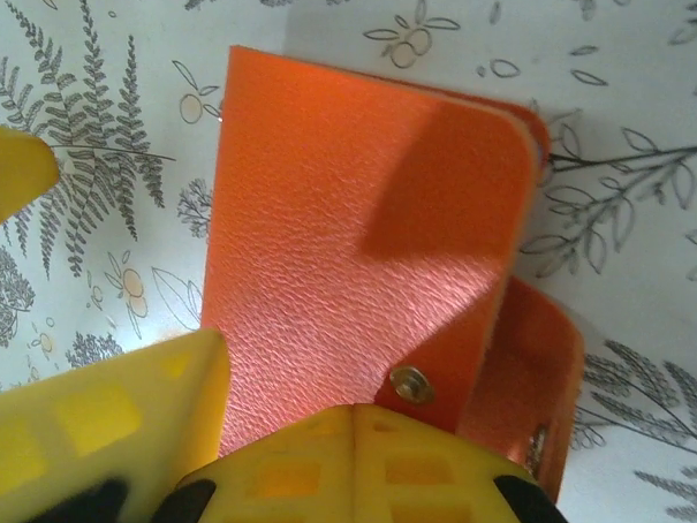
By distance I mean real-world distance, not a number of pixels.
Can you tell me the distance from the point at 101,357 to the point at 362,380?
0.435ft

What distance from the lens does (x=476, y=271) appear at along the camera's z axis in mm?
75

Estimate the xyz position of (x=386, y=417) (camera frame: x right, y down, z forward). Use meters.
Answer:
(0.007, 0.029, 0.083)

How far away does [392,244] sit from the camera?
83mm

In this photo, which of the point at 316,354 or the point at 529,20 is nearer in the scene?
the point at 529,20

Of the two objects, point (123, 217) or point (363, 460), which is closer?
point (363, 460)

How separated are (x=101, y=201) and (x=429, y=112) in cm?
12.6

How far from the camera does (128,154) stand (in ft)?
0.461

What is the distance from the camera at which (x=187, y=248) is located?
0.136 m

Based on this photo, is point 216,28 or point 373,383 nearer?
point 373,383

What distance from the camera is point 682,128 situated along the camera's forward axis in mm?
69

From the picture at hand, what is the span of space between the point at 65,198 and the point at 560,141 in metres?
0.167

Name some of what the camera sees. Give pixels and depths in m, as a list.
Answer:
- snap (410, 385): 0.085 m

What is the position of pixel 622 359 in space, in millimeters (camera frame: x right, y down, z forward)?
(50, 18, 81)

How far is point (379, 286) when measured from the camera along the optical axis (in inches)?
3.39

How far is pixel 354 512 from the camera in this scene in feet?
0.188

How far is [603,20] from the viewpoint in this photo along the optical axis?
0.071 m

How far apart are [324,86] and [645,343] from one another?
0.075 metres
